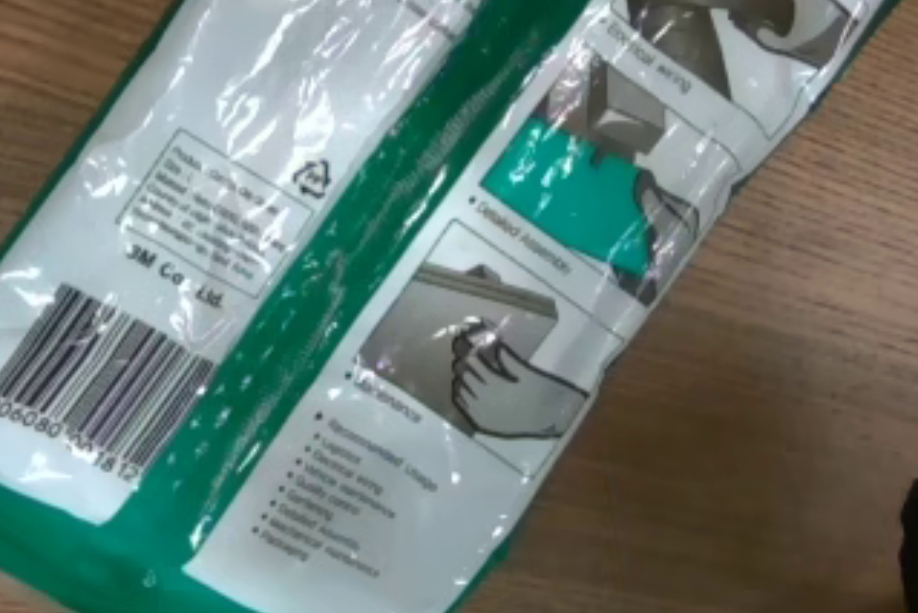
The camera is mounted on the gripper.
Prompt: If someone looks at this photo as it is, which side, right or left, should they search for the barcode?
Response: Left

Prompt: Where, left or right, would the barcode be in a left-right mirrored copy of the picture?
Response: Right

